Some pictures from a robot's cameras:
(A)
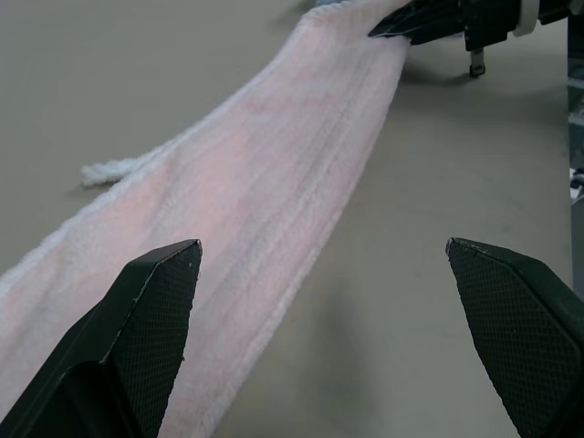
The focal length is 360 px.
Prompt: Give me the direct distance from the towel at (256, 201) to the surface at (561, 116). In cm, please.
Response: 23.5 cm.

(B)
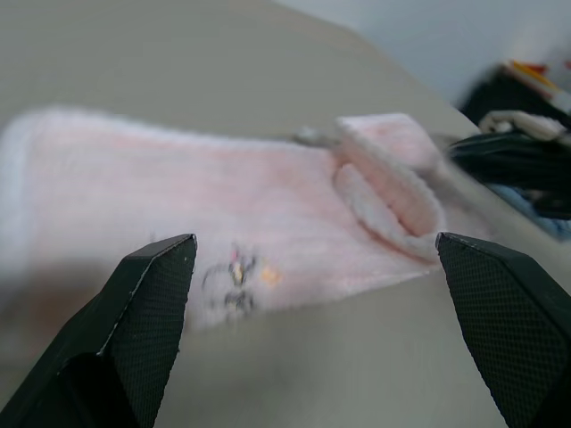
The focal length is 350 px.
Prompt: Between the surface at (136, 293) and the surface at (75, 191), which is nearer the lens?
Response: The surface at (136, 293).

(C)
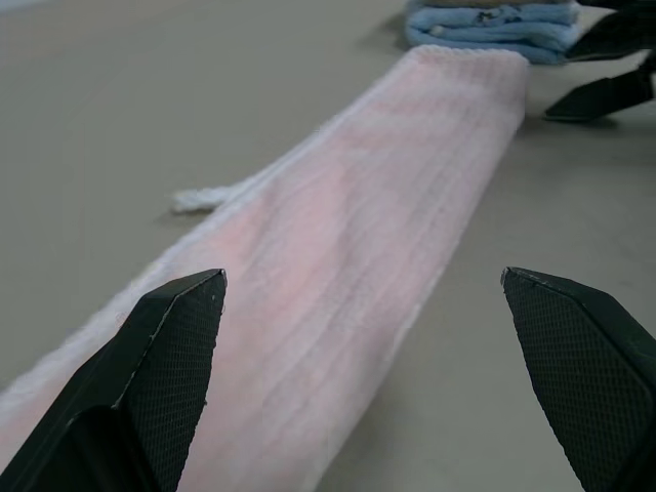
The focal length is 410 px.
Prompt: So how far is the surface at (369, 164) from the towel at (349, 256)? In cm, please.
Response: 8.5 cm.

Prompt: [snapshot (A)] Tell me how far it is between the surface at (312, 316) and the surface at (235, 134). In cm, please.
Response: 13.4 cm.

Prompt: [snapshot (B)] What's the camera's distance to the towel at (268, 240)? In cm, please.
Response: 18.2 cm.

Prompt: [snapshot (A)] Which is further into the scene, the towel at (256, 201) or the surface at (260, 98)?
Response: The surface at (260, 98).

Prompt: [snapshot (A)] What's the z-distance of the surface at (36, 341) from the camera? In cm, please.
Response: 13.6 cm.

